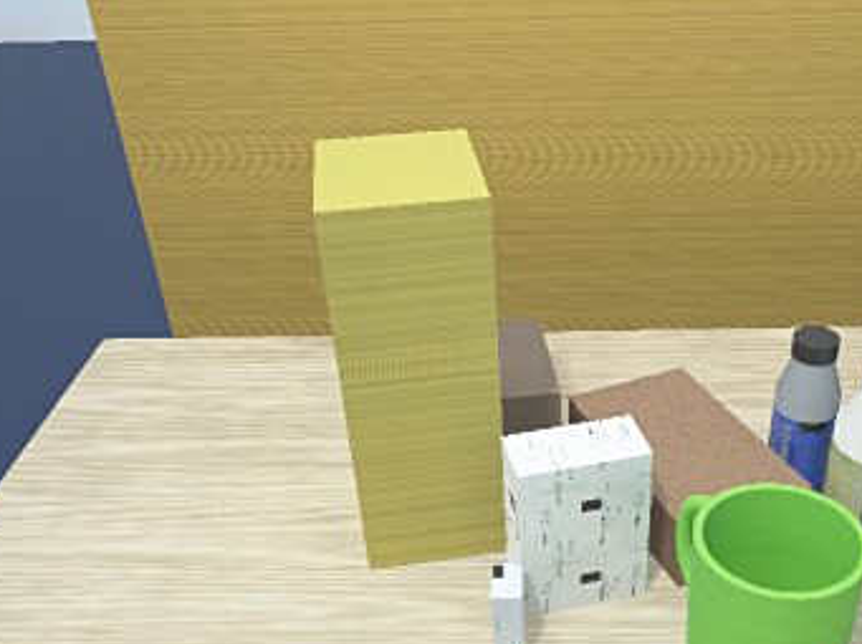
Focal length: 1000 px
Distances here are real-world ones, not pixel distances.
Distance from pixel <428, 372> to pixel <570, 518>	11.9 cm
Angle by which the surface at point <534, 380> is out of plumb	90 degrees
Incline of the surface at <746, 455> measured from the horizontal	0 degrees
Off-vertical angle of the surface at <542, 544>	0 degrees
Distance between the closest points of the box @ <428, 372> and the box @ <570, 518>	2.3 cm
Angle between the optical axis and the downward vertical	61 degrees
